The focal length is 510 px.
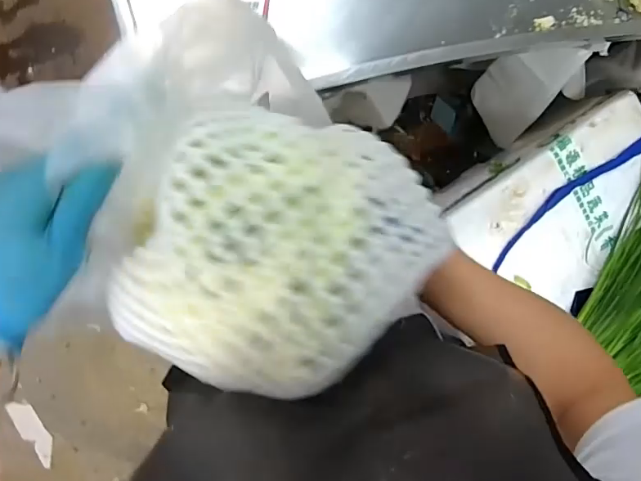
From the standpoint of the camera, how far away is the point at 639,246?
0.74 m

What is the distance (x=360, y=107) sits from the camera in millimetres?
860

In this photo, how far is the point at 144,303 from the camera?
25.8 centimetres

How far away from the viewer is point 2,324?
9.05 inches

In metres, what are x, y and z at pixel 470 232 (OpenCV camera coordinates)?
(0.236, -0.016, 0.766)

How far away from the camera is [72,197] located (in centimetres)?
22.7

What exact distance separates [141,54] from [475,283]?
0.30 m

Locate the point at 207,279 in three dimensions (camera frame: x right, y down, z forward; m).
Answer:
(-0.056, 0.019, 0.247)

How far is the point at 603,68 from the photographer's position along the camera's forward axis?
37.62 inches

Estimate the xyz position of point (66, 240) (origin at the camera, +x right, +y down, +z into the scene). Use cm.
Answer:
(-12.7, -0.2, 23.1)

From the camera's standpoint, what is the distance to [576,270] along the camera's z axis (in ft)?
2.55

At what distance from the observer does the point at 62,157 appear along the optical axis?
0.725 feet

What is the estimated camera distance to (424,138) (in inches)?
55.10
